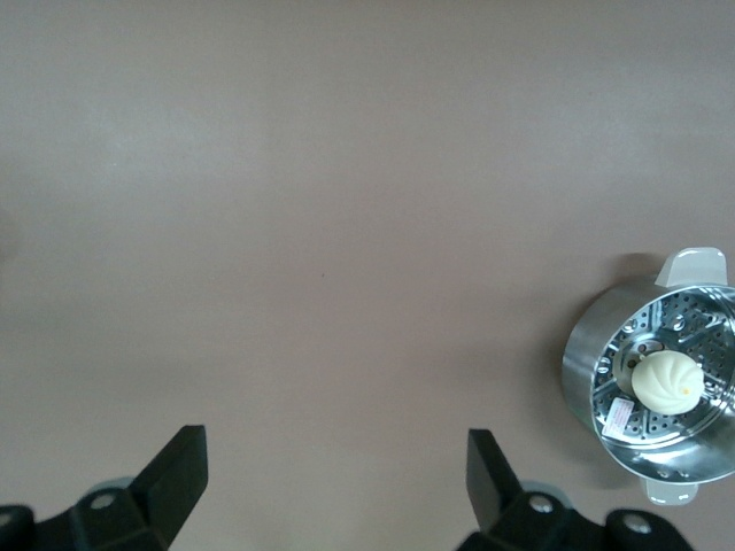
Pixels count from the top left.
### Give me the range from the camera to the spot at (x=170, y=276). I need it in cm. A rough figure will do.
I'd estimate 54 centimeters.

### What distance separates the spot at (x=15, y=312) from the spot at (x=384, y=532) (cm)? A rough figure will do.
roughly 56 centimeters

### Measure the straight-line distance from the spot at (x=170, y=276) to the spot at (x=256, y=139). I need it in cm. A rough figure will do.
20 centimeters

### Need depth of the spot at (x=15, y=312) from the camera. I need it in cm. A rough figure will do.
55 centimeters, roughly.

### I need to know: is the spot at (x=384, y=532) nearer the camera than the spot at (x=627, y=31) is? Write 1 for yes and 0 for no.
0

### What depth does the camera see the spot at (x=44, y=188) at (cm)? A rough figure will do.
Somewhere near 52 centimeters.

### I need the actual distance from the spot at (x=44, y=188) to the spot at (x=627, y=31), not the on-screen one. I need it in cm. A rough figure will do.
Close to 70 centimeters.

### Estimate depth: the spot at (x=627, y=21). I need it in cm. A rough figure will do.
Its depth is about 50 centimeters.

